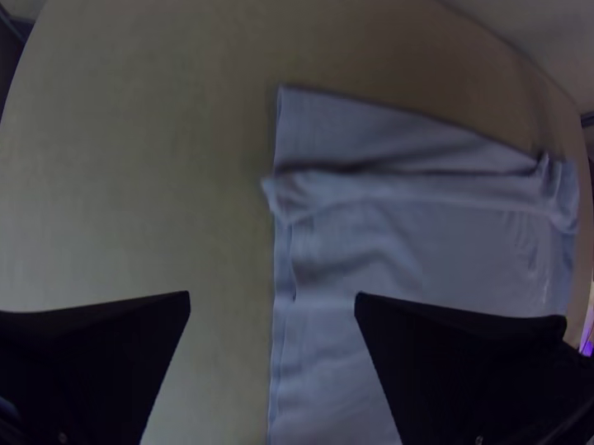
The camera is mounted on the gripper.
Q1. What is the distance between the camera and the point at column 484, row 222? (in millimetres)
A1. About 311 millimetres.

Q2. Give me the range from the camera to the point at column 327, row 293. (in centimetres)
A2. About 24.9 centimetres.

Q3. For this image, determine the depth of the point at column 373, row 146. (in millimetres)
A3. About 265 millimetres.

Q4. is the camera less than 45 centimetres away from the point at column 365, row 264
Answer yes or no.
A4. Yes.

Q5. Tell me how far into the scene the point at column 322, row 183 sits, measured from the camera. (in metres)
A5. About 0.249 metres.

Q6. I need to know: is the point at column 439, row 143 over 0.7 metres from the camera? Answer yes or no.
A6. No.

